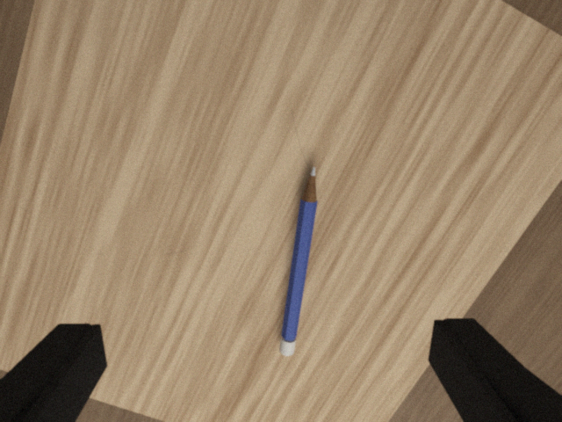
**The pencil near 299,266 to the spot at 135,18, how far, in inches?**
approx 5.0 in

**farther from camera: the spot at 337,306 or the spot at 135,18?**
That's the spot at 337,306.

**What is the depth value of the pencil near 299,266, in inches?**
It's 7.3 in away.

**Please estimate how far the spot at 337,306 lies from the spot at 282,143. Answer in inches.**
Roughly 3.6 in.

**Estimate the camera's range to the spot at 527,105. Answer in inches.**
6.7 in.

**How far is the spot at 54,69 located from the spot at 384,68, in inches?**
approx 5.5 in

